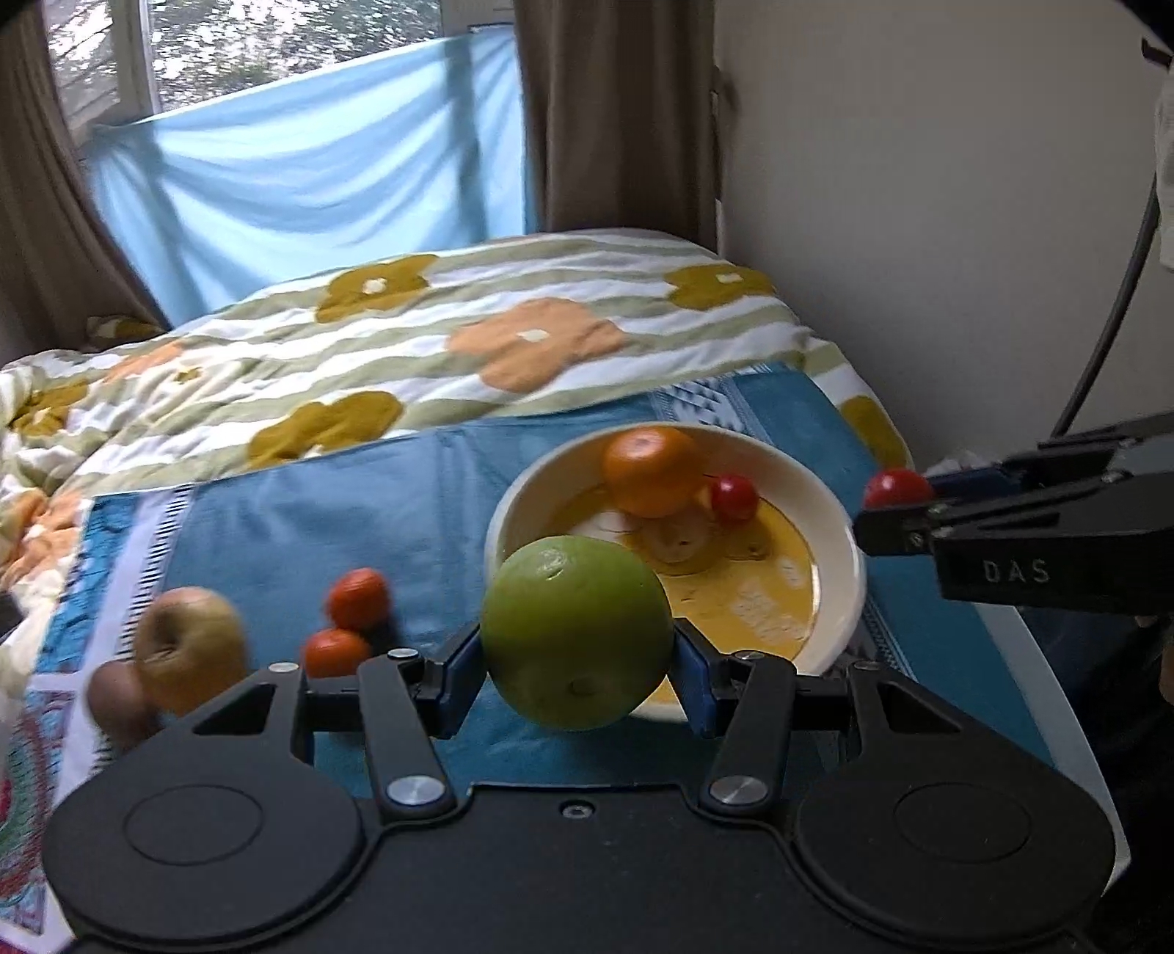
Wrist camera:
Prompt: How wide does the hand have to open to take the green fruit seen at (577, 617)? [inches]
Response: My estimate is 1.8 in.

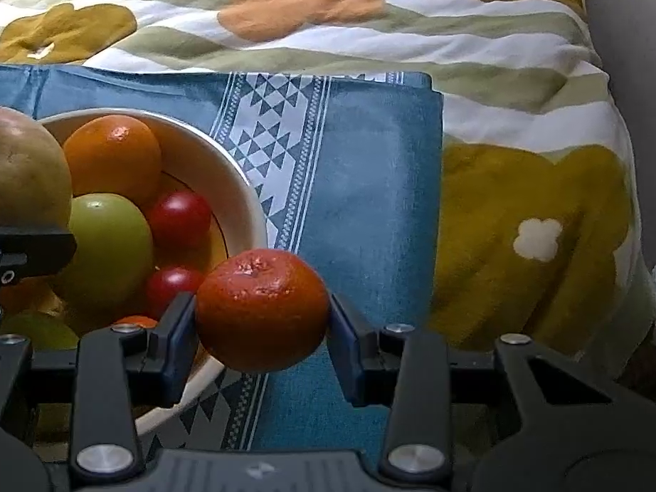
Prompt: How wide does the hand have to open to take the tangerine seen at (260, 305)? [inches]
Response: My estimate is 1.3 in.

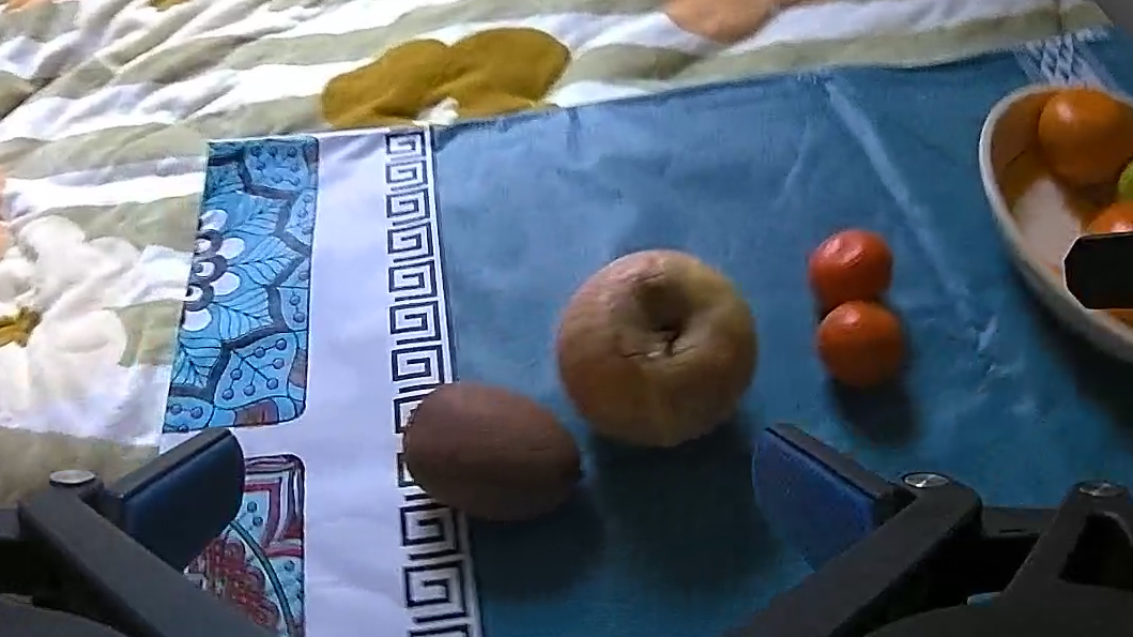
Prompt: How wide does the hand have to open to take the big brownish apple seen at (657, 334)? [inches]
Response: My estimate is 2.8 in.

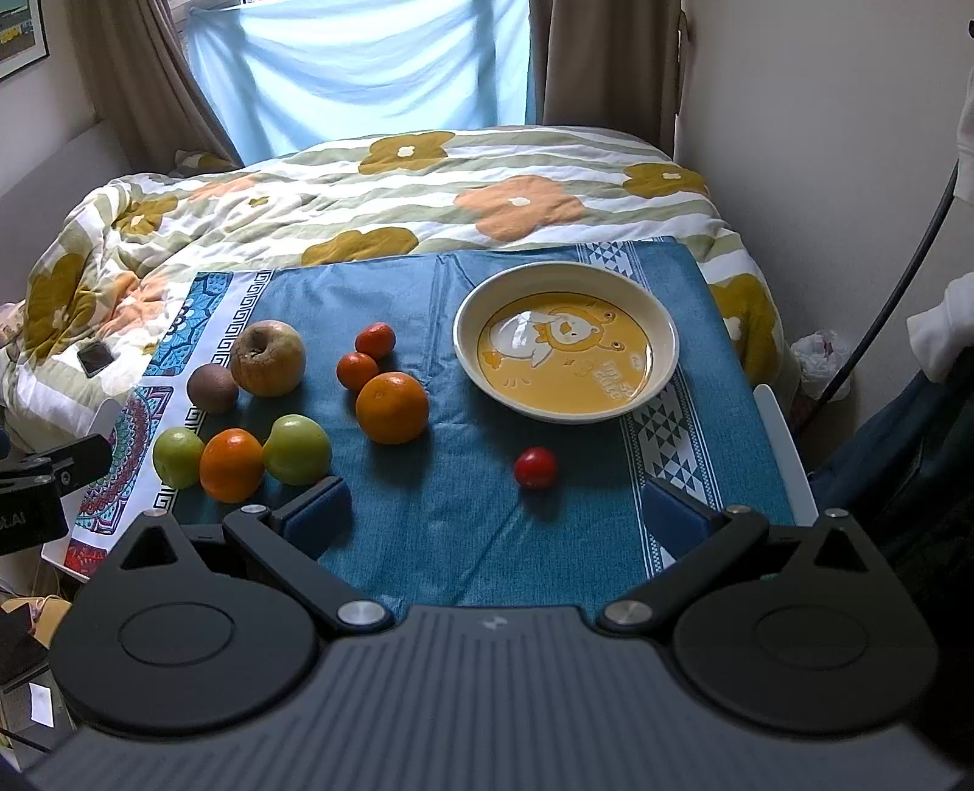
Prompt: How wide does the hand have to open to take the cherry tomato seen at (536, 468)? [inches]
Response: My estimate is 1.3 in.

